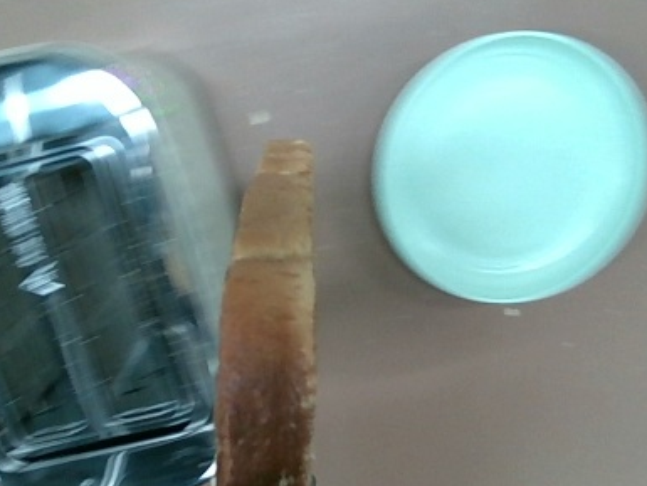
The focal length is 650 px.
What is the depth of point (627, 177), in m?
0.484
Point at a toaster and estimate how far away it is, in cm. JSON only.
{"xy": [36, 327], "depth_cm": 34.0}
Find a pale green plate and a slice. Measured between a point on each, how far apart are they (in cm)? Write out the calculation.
Pale green plate: pixel (516, 167), depth: about 49.3 cm
Slice: pixel (266, 342), depth: about 11.2 cm
Gap in the image plane: about 18.7 cm
Depth gap = 49.3 - 11.2 = 38.1 cm
Straight-line distance = sqrt(gap in the image plane^2 + depth gap^2) = sqrt(18.7^2 + 38.1^2) = 42.4 cm
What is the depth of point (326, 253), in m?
0.518
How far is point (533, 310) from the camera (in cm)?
53.3
